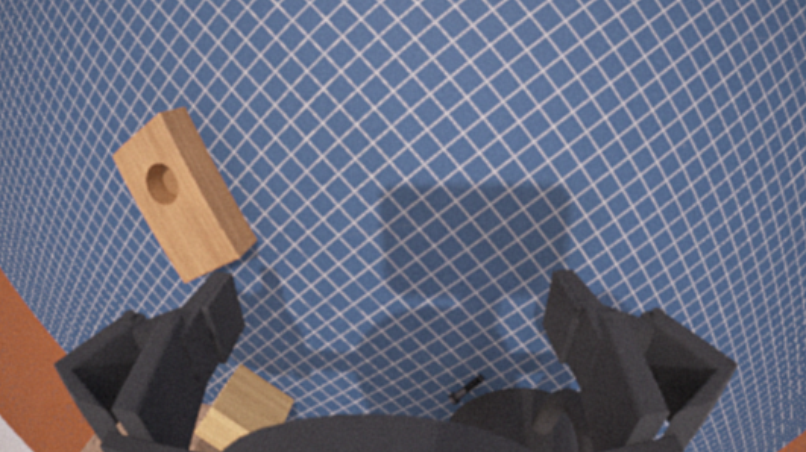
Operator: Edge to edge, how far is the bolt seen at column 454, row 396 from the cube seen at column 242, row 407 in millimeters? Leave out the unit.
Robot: 82
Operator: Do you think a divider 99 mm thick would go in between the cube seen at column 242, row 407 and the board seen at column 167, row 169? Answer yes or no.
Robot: no
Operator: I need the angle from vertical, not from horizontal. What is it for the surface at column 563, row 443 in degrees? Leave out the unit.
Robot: 0
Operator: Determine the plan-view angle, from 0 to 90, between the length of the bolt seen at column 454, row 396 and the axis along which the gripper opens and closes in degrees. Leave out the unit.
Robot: 52
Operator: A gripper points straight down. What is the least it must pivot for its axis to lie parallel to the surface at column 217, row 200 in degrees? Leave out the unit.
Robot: 0
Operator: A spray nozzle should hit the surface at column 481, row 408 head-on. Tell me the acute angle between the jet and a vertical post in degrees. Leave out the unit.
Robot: 90
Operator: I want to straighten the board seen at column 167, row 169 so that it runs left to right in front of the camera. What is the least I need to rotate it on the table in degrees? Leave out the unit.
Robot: 64
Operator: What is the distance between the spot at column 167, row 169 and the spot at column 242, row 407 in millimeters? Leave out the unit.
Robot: 116
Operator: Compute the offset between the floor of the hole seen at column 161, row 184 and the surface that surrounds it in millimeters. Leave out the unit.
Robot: 11
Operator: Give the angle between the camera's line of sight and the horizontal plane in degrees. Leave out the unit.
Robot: 67
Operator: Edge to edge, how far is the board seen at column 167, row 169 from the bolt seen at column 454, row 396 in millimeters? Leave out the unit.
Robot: 112
